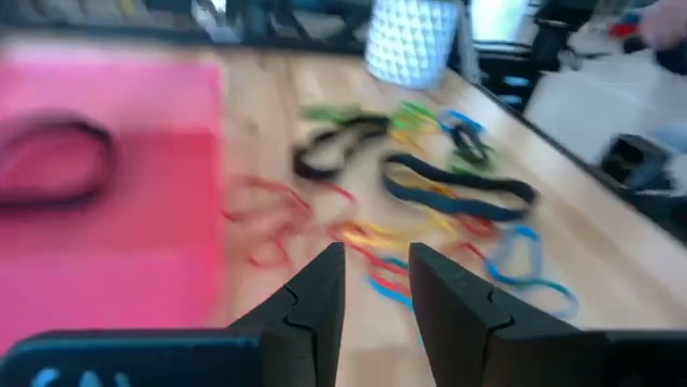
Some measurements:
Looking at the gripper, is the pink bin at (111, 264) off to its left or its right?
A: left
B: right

A

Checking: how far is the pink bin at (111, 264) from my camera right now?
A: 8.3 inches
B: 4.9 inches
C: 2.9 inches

A

